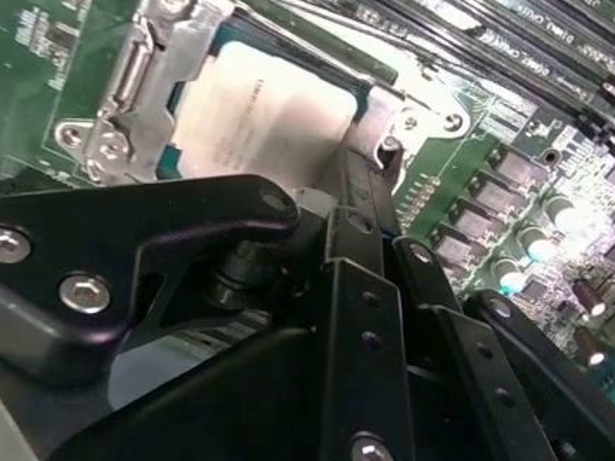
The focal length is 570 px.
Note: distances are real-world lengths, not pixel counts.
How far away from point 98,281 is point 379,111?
0.317 ft

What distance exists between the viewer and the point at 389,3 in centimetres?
14.2

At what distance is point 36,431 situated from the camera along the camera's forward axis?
2.58 inches

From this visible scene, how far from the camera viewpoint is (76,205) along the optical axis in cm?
8.5

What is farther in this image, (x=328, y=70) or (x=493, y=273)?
(x=493, y=273)

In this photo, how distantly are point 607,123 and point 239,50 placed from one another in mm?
99

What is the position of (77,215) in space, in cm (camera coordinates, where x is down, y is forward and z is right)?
(-0.2, 8.4, -3.4)

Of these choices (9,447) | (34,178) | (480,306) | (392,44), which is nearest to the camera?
(9,447)

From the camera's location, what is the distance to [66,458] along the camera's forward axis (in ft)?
0.190

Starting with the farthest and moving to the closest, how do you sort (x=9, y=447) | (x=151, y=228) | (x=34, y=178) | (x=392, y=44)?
1. (x=34, y=178)
2. (x=392, y=44)
3. (x=151, y=228)
4. (x=9, y=447)

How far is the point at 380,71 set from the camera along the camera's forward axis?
0.151 meters

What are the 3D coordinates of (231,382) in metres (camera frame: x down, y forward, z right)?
(0.020, 0.076, -0.010)

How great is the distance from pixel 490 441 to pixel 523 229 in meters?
0.113

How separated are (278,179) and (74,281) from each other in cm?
9.4

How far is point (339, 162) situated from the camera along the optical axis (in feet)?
0.495

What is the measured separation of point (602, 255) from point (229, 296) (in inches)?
5.22

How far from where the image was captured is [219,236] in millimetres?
101

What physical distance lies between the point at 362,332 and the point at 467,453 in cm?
2.3

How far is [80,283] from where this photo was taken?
2.90 inches

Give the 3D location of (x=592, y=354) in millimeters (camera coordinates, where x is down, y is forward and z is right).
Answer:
(42, 189, 97)

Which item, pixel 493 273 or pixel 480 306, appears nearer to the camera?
pixel 480 306

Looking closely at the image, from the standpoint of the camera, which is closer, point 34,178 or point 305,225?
point 305,225

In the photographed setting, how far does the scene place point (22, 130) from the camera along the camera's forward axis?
6.43 inches
